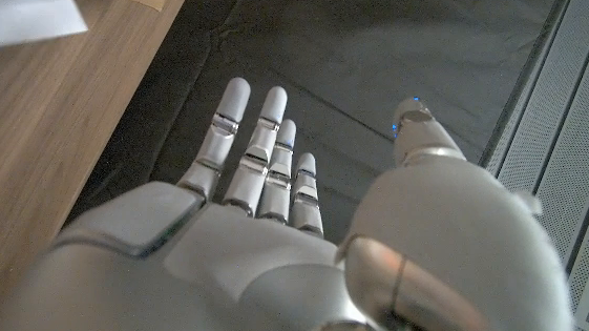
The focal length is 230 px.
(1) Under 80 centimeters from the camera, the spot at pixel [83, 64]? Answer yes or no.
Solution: yes
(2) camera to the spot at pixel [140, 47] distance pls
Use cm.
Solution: approx. 40.7 centimeters
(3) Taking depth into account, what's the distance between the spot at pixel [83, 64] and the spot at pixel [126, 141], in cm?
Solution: approx. 18.6 centimeters
